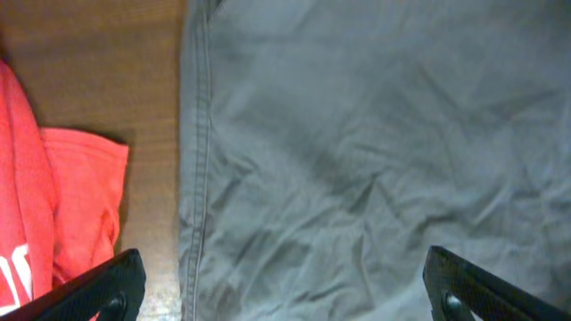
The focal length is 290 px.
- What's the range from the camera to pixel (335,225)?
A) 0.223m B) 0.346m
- A)
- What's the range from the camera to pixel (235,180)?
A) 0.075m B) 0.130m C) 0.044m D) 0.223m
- D)
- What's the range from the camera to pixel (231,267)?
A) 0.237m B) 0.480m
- A)
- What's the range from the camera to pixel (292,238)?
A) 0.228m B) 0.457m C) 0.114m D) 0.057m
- A)
